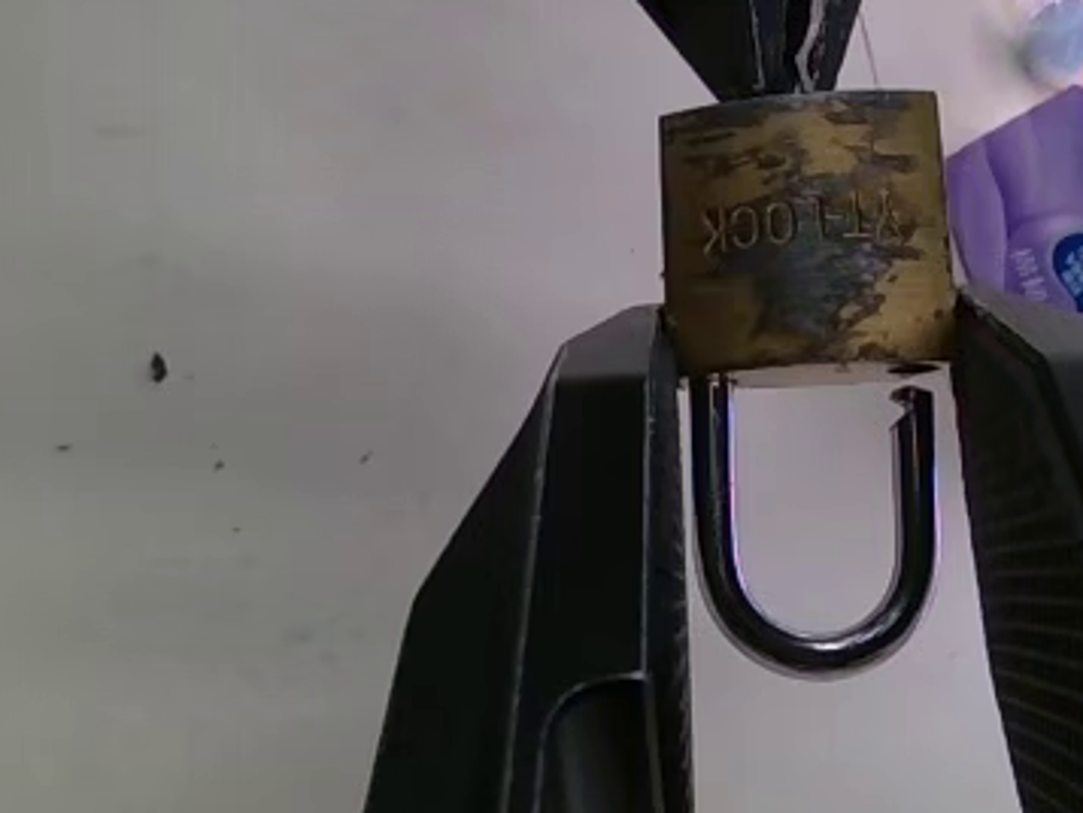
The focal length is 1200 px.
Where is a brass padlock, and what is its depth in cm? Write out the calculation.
Pixel: (805, 198)
Edge pixels: (796, 94), (813, 373)
Size in pixels = sqrt((813 - 796)^2 + (373 - 94)^2) = 280 px
Actual size ≈ 2.3 cm
Distance = focal length * actual size / size in pixels = 1200 * 2.3 / 280 = 9.9 cm
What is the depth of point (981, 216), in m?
0.35
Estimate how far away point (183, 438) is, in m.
0.19
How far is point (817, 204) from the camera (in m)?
0.10
